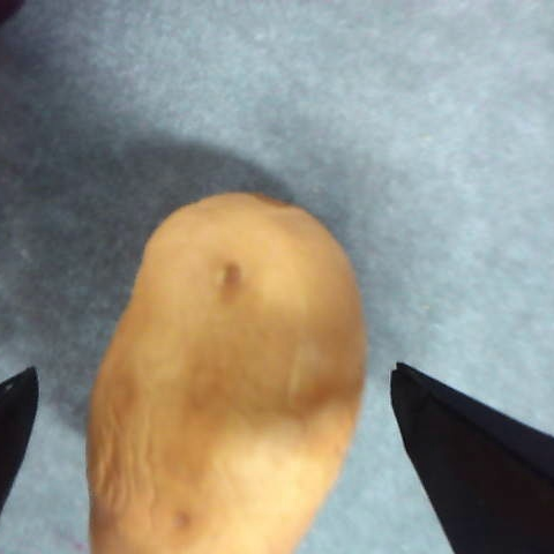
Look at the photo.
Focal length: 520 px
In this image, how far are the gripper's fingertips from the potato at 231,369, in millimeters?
36
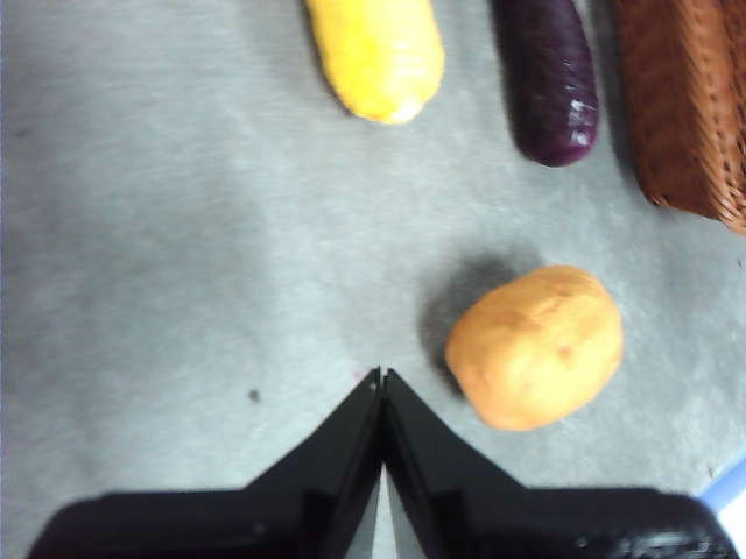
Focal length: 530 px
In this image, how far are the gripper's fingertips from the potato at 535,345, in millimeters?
91
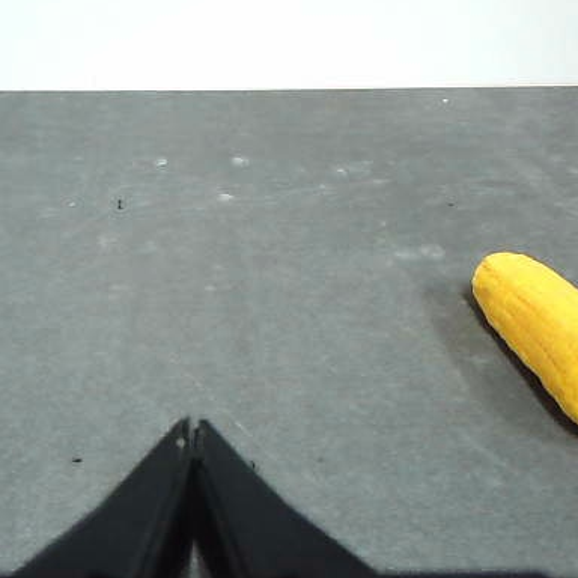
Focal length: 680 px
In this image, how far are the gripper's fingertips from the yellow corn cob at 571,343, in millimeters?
228
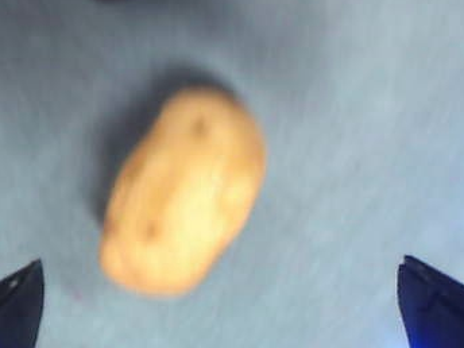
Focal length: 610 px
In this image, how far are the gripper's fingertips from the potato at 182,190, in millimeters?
114
